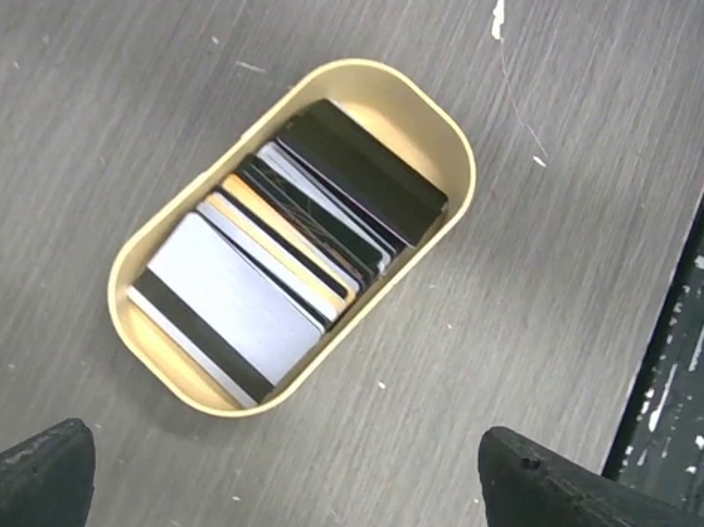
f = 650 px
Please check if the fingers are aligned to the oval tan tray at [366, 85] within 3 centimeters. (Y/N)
N
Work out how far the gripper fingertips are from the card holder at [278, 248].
~17.9 centimeters
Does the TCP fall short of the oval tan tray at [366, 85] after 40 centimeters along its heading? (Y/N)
N
